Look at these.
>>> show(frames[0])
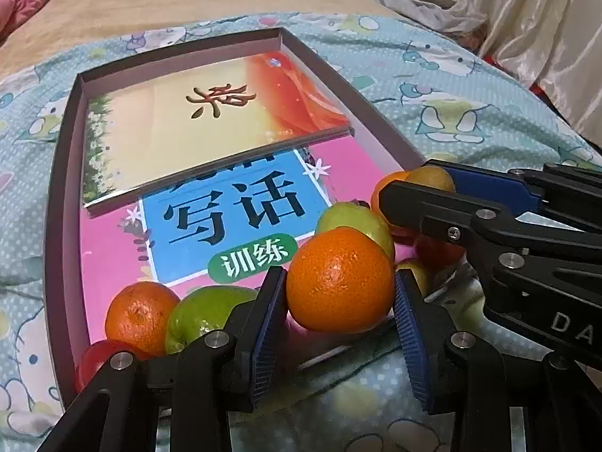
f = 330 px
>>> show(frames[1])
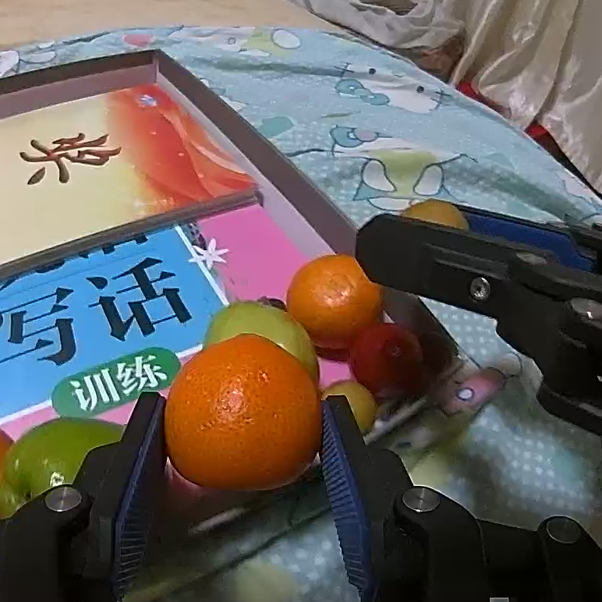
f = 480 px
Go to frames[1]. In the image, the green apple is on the left.
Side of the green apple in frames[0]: left.
